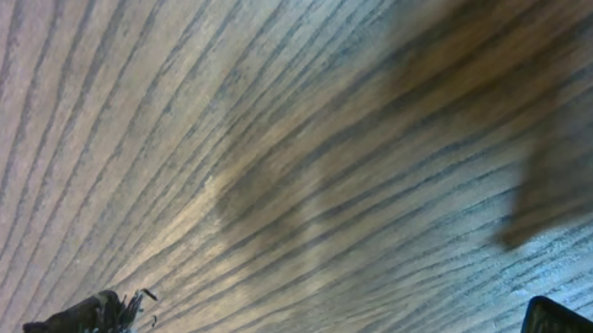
nearer item, pixel [9, 299] vs pixel [591, 286]: pixel [591, 286]
range pixel [9, 299] to pixel [485, 191] (millimetres): 238
pixel [582, 78]–pixel [64, 38] distance (millimetres): 144
pixel [64, 38] range from camera (millimetres): 130
